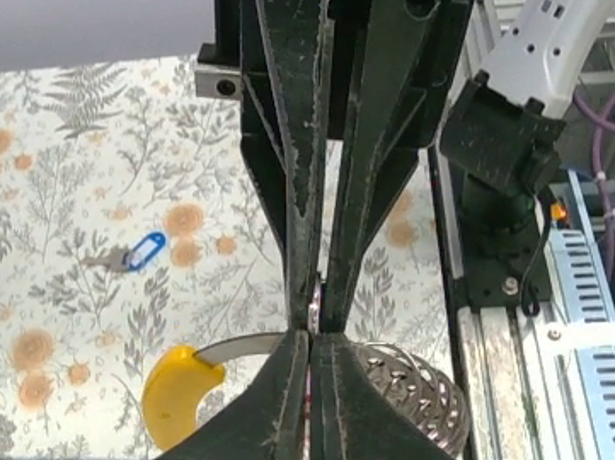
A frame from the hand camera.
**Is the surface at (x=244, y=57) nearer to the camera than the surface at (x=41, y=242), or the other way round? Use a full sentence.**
Measured from the camera, the closer of the surface at (x=41, y=242) and the surface at (x=244, y=57) is the surface at (x=244, y=57).

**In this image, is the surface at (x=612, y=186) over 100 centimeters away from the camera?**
no

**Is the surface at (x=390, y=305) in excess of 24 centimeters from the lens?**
yes

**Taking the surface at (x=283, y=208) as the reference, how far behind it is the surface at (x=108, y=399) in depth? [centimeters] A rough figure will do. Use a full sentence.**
The range offset of the surface at (x=108, y=399) beyond the surface at (x=283, y=208) is 37 centimeters.

